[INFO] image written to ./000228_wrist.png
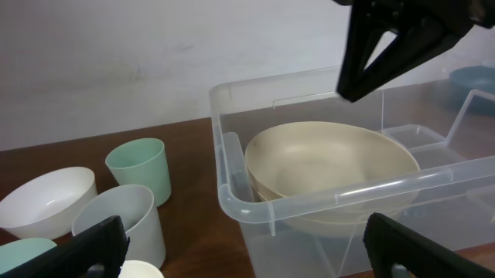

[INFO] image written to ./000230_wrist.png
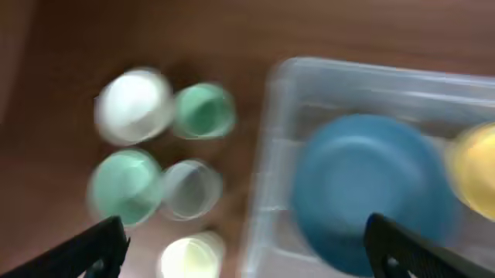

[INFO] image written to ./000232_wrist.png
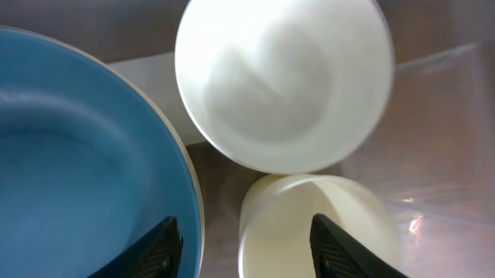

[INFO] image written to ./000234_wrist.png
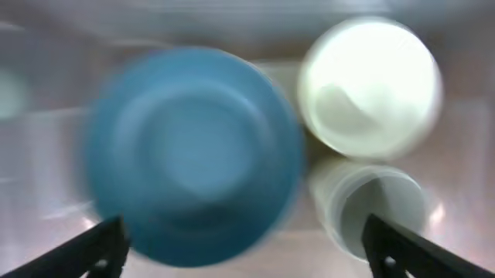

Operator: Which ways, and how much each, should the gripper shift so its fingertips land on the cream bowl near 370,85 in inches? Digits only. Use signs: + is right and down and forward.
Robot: 5.2, -0.2, 7.8
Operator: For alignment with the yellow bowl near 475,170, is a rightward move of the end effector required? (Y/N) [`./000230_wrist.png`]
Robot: Y.
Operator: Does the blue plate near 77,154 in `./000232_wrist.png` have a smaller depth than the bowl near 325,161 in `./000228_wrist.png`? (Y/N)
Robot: Y.
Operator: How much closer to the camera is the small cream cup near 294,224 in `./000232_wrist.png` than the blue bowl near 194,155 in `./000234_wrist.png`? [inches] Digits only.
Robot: 3.3
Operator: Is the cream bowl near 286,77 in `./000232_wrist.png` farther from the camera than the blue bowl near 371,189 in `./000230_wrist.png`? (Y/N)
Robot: N.
